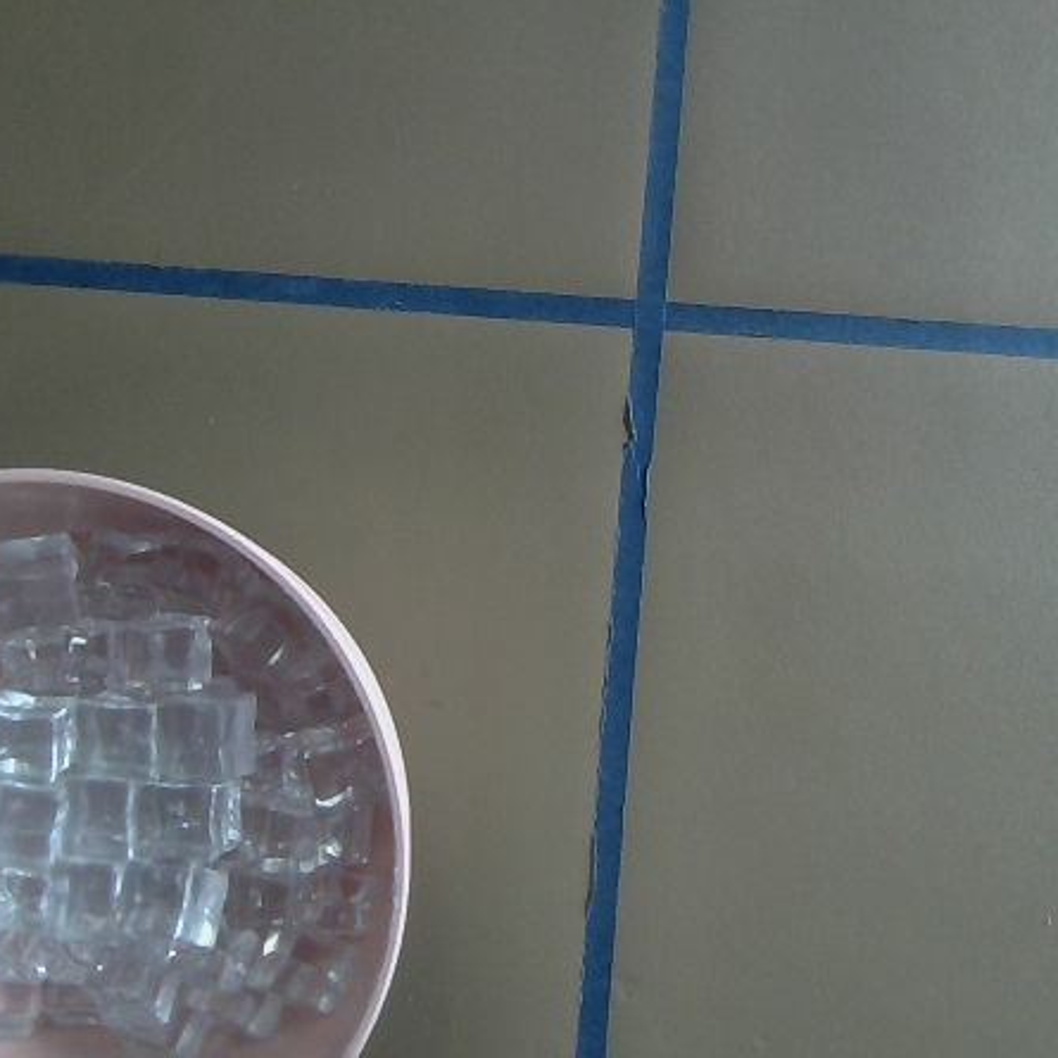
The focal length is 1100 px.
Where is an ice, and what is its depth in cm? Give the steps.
Location: (20, 731)
Endpoints: (19, 783), (24, 695)
Apparent size = √((24 − 19)² + (783 − 695)²) = 88 px
True size ≈ 2.5 cm
Distance = focal length × true size ÷ apparent size = 1100 × 2.5 ÷ 88 = 31.2 cm
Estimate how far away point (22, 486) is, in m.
0.29
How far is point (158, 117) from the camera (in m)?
0.39
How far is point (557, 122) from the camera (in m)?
0.38
